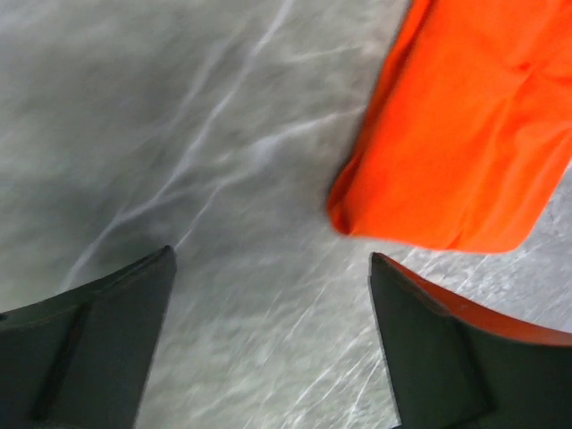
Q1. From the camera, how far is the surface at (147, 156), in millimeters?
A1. 130 mm.

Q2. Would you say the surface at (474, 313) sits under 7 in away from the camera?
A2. Yes.

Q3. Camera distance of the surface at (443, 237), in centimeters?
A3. 21.3 cm.

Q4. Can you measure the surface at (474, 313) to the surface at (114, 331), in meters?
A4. 0.095 m.

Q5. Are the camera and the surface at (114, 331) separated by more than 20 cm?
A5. No.

